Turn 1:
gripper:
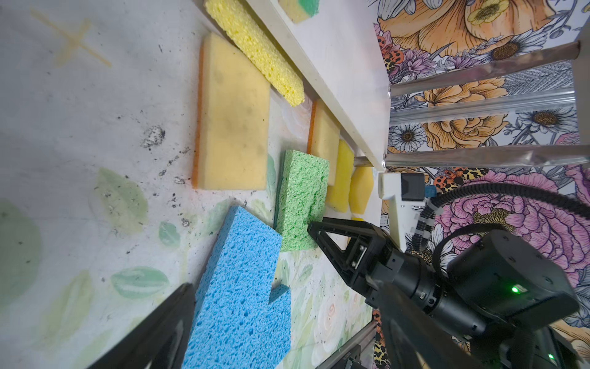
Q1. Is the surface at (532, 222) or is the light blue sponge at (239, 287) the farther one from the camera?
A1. the surface at (532, 222)

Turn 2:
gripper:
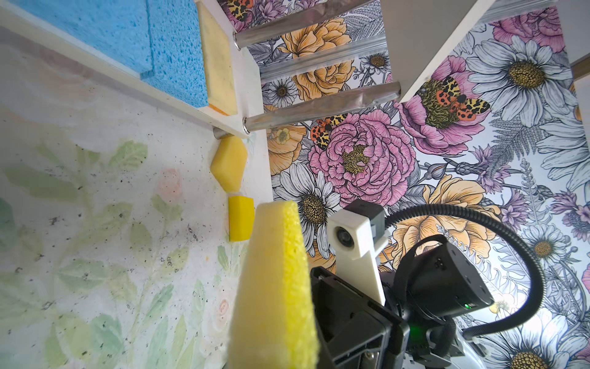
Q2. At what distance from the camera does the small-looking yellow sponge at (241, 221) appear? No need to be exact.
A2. 17 inches

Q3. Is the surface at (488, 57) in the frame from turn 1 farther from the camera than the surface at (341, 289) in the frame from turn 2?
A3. yes

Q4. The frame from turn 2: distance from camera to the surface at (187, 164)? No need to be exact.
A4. 13 inches

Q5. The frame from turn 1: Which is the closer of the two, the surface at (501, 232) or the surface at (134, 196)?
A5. the surface at (134, 196)

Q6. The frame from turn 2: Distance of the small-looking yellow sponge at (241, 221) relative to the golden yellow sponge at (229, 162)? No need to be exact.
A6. 4 inches

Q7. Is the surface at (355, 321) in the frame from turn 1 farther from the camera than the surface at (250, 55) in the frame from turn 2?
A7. no

